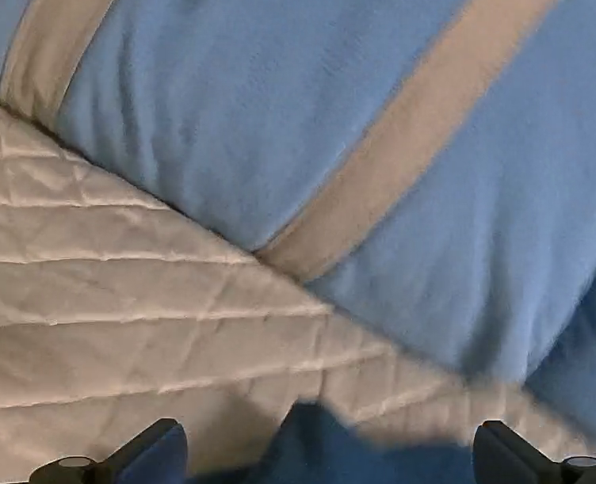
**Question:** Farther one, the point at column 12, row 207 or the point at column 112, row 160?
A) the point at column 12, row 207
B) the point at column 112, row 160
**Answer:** B

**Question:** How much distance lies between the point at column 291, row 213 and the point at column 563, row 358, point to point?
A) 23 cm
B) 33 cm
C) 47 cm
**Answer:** A

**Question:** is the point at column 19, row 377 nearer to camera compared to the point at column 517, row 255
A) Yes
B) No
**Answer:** A

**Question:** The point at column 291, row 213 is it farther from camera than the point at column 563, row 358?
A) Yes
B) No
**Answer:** B

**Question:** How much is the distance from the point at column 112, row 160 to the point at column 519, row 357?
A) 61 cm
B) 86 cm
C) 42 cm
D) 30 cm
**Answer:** D

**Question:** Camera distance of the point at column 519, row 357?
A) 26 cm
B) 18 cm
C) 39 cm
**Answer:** C

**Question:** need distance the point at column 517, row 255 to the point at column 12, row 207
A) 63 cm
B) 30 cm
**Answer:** B

